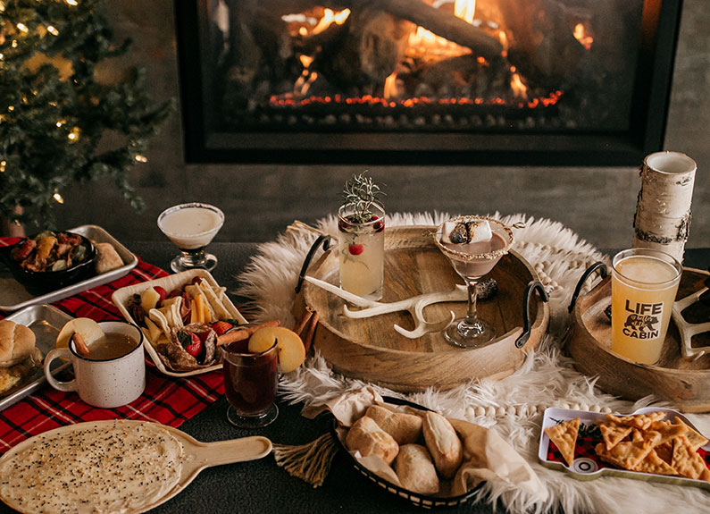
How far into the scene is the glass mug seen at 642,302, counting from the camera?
The depth is 153 cm.
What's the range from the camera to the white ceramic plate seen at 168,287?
171 cm from the camera.
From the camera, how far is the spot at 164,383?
Around 156 cm.
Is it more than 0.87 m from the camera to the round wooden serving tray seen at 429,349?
Yes.
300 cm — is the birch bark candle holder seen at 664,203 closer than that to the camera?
Yes.
